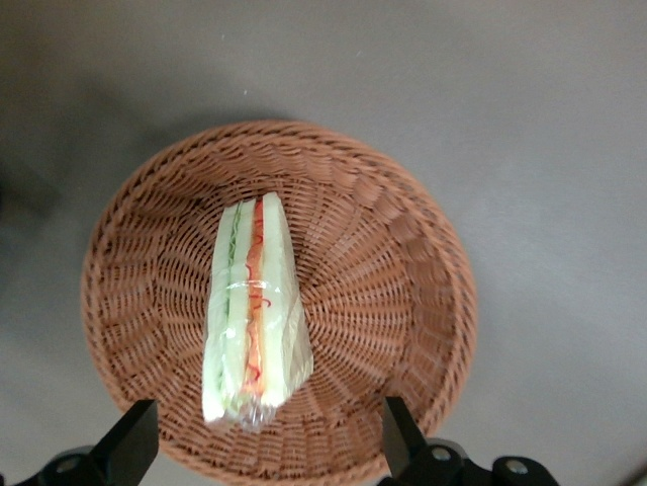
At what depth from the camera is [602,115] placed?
291 millimetres

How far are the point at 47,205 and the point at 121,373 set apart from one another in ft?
0.513

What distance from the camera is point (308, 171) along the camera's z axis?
288 millimetres

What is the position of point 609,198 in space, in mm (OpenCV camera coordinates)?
(220, -38, 304)

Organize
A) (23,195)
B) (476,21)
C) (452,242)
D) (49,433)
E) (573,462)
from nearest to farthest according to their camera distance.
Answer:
1. (452,242)
2. (476,21)
3. (23,195)
4. (573,462)
5. (49,433)

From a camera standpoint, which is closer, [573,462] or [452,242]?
[452,242]

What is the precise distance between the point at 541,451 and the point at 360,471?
0.582 ft

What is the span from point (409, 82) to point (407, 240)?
0.118m

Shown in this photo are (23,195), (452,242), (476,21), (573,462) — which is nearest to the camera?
(452,242)

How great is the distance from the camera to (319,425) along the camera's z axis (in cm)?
34.5

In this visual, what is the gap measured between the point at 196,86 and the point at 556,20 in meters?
0.269

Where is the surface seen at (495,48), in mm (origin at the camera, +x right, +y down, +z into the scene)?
(124, -146, 285)

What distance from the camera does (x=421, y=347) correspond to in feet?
1.027

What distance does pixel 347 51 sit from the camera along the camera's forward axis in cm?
29.1

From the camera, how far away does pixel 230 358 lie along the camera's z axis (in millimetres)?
225

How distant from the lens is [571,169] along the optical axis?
0.300m

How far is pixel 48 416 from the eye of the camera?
14.94 inches

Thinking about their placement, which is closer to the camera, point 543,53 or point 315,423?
point 543,53

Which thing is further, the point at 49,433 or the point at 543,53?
the point at 49,433

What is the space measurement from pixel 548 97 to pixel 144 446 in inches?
12.95

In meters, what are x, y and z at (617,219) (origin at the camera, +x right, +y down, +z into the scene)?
(0.229, -0.023, 0.307)

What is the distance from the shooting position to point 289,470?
0.323 metres

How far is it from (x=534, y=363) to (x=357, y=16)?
1.039 ft
